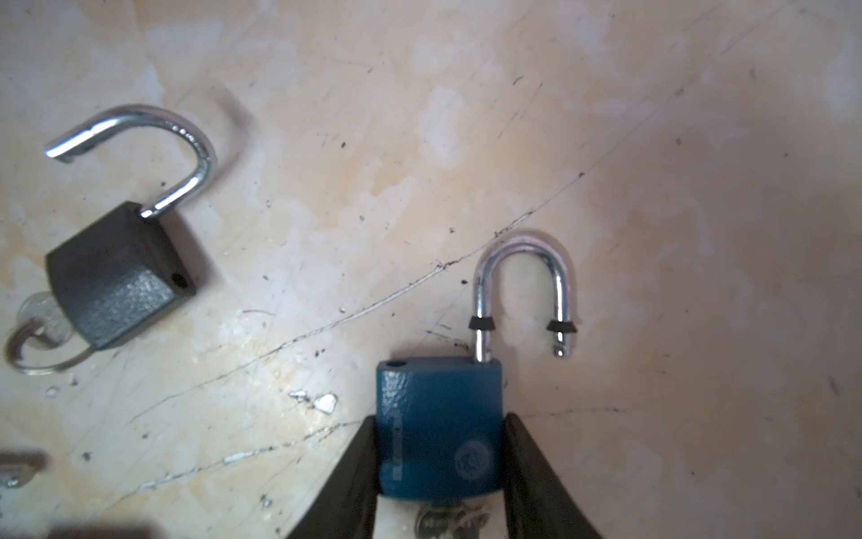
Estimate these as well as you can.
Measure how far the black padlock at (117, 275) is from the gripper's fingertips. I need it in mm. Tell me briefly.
About 102 millimetres straight-line.

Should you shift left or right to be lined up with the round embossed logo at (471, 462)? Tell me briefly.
Pretty sure it's right.

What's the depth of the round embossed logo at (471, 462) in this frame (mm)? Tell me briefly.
Its depth is about 85 millimetres.

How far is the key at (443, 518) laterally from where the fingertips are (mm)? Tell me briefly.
3 millimetres to the right to line up with the key at (443, 518).

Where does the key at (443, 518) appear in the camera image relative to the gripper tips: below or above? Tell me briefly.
In the camera image, the key at (443, 518) is below the gripper tips.

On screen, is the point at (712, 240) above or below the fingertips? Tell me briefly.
In the image, the point at (712, 240) is above the fingertips.

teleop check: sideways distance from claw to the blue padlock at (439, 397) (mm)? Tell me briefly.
2 millimetres to the right, approximately.

